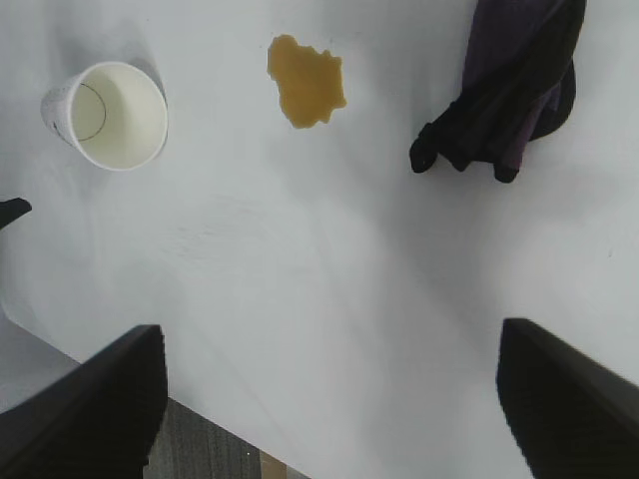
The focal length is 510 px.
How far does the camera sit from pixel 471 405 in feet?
1.002

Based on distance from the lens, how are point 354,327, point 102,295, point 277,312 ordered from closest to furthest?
point 354,327 → point 277,312 → point 102,295

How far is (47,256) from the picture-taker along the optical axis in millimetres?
600

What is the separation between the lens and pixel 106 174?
50.5cm

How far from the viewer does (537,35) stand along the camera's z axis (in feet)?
0.763

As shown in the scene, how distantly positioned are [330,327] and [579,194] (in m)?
0.183

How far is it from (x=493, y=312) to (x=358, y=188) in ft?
0.368

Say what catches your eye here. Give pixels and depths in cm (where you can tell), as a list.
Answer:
- rag (509, 90): 24.0 cm
- cup (108, 114)
- stain (308, 82): 34.5 cm

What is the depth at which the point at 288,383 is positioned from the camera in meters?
0.395

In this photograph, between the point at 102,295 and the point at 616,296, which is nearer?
the point at 616,296

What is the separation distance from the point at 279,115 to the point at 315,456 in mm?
254

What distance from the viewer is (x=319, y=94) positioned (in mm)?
341

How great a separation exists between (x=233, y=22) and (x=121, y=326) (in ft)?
1.065

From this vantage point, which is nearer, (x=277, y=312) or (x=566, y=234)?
(x=566, y=234)

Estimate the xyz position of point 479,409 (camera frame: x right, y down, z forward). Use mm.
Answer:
(92, 107, 303)

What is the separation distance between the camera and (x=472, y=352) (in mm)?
300

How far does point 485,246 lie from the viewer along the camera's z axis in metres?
0.288

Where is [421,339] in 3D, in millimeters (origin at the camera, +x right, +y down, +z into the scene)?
(62, 70, 320)
